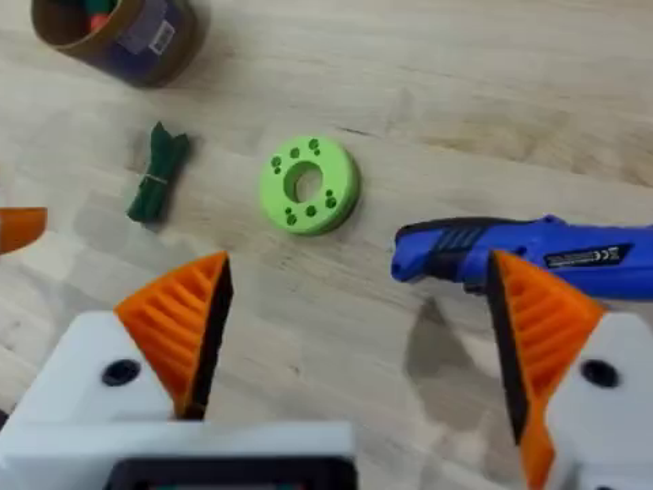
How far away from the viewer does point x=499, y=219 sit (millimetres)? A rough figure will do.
350
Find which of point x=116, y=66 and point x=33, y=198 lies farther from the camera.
point x=33, y=198
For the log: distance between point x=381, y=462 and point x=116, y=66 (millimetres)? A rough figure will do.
443
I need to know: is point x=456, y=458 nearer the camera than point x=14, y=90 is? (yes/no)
yes
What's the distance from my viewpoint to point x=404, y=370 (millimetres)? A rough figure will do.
383
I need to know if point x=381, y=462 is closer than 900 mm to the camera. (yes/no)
yes
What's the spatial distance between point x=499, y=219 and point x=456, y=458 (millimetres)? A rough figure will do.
174
